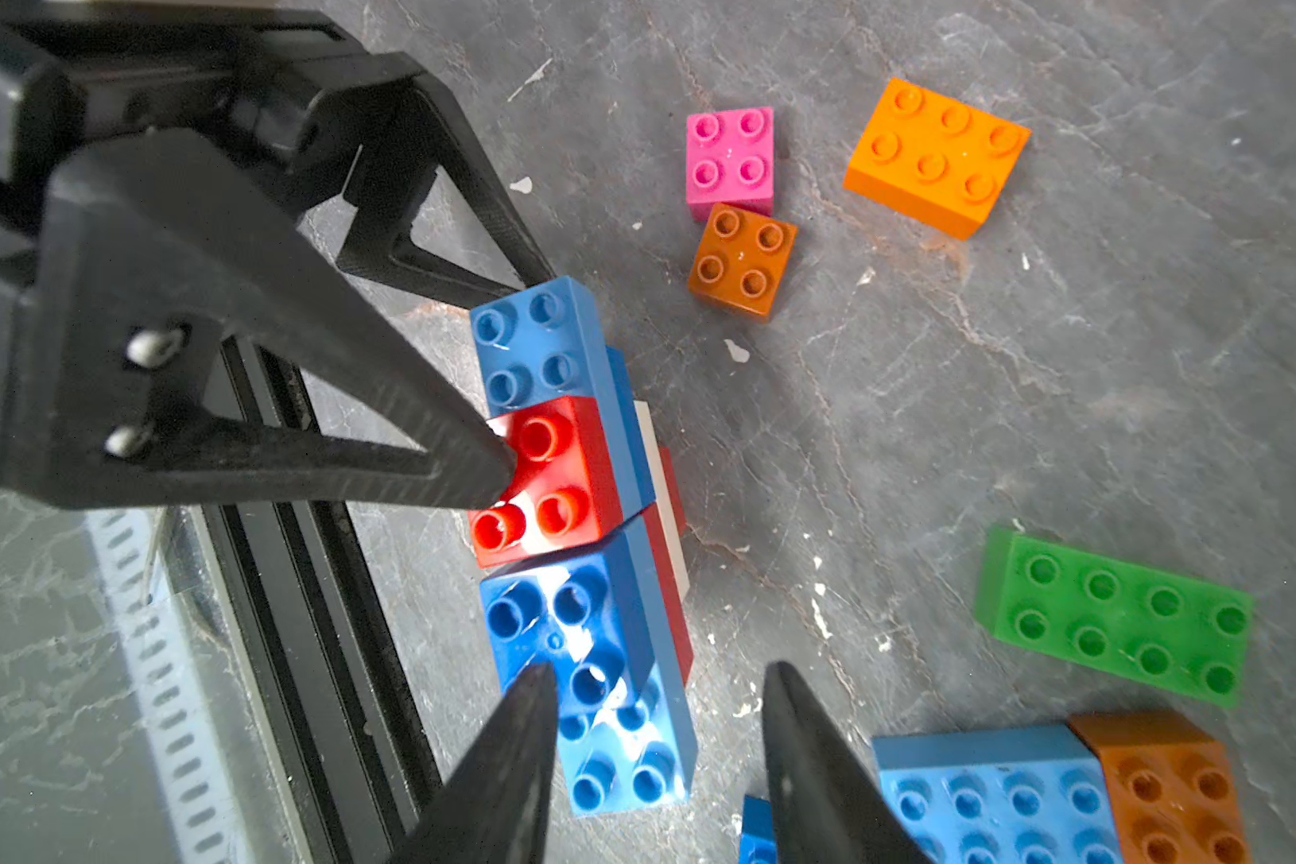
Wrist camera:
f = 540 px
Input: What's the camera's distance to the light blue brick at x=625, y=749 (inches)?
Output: The camera is 5.1 inches from the light blue brick at x=625, y=749.
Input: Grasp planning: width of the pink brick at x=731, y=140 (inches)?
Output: 1.3 inches
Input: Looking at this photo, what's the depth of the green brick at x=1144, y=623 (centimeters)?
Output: It's 15.9 centimeters away.
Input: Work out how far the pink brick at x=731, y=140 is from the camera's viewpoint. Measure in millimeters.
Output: Approximately 195 millimeters.
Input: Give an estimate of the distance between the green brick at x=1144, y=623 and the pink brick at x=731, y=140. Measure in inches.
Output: Estimated: 7.6 inches.
